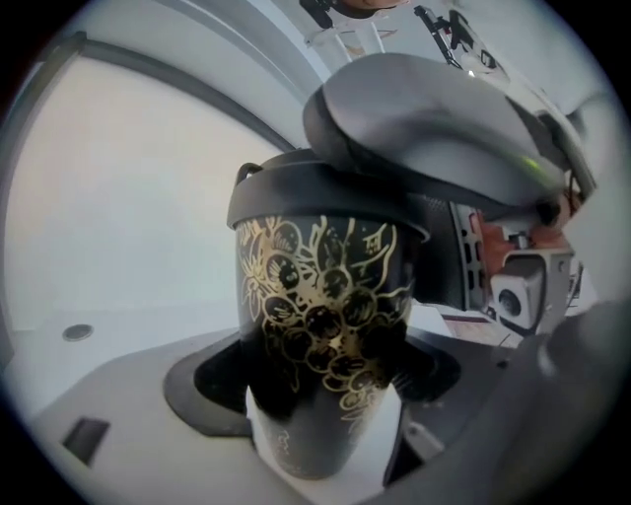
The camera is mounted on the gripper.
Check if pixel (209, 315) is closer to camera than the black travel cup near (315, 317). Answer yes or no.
No.
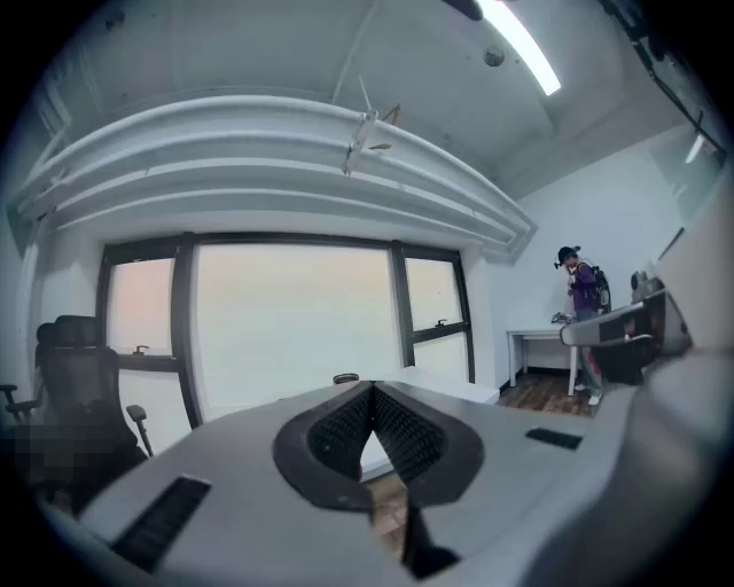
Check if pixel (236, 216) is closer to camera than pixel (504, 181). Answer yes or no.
Yes.
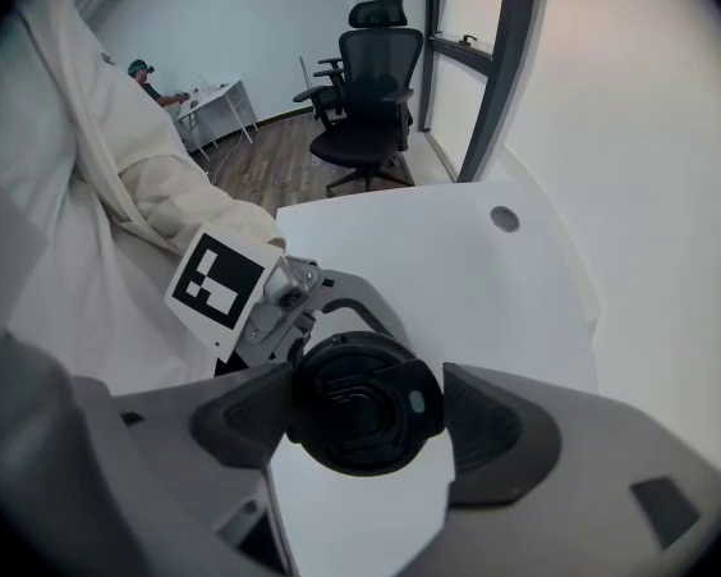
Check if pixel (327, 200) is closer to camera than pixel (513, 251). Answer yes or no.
No.
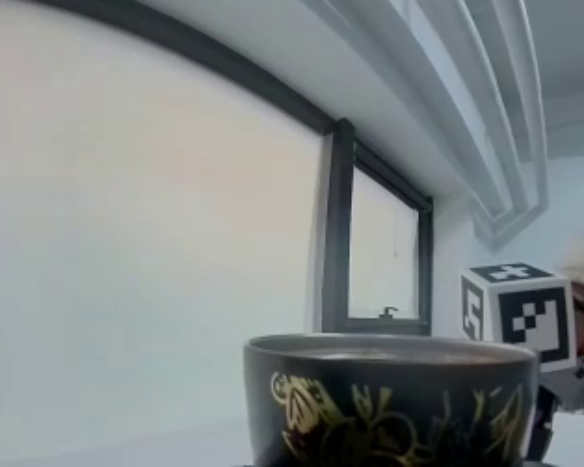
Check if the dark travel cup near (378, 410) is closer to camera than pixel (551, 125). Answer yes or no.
Yes.
